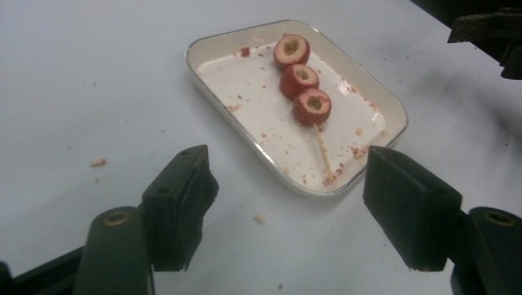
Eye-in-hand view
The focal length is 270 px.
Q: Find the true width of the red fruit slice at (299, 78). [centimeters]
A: 3.2 cm
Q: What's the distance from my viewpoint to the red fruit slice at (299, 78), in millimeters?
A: 217 mm
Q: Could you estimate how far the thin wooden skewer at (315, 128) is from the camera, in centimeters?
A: 20.2 cm
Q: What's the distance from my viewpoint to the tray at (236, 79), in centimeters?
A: 21.2 cm
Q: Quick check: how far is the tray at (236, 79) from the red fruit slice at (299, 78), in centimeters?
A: 5.1 cm
